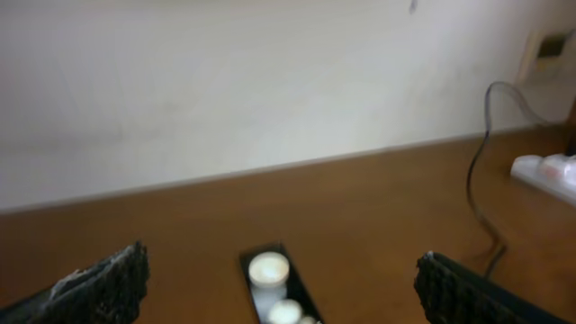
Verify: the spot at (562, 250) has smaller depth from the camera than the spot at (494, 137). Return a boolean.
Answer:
True
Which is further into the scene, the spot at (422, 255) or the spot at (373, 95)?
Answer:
The spot at (373, 95).
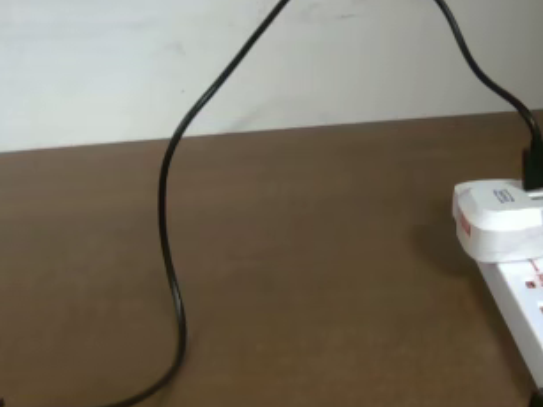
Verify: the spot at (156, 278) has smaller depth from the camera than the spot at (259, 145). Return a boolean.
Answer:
True
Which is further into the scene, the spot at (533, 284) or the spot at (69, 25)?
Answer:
The spot at (69, 25).
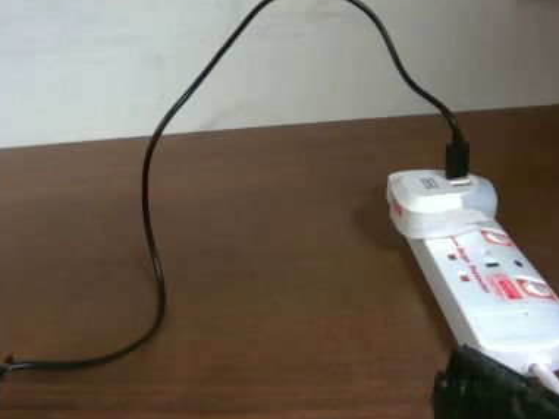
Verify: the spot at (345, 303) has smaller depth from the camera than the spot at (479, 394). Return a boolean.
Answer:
False
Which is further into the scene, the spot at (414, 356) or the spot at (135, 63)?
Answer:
The spot at (135, 63).
